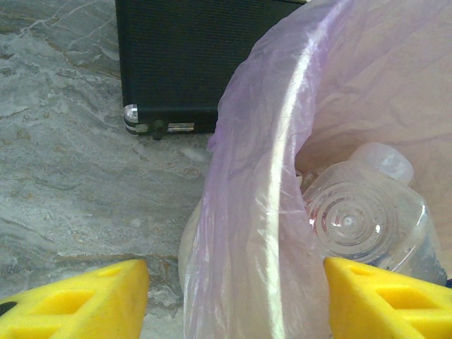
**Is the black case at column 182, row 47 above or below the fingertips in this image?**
Above.

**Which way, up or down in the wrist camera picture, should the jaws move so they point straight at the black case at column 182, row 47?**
Up.

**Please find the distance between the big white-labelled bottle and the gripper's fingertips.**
17.2 centimetres.

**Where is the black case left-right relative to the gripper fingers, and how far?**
6.4 centimetres left.

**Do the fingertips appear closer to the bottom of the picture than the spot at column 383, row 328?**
No.

